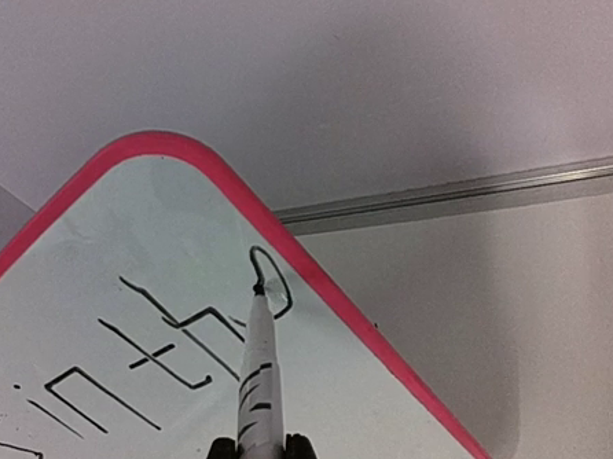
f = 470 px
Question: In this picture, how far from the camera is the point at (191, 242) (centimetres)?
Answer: 13.2 centimetres.

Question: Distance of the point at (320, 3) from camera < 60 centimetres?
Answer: Yes.

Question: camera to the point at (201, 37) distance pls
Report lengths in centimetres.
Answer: 36.9 centimetres.

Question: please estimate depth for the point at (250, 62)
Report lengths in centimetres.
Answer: 38.1 centimetres.

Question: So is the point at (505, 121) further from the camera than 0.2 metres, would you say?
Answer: Yes.

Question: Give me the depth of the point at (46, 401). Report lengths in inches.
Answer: 6.3 inches.

